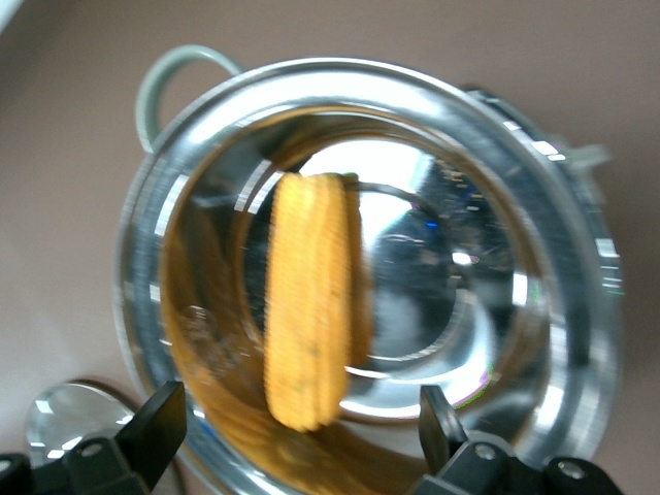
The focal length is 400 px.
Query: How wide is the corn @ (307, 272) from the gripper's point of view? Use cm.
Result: 4.8 centimeters
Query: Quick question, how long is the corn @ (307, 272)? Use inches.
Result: 5.8 inches
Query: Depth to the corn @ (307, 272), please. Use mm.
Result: 220 millimeters
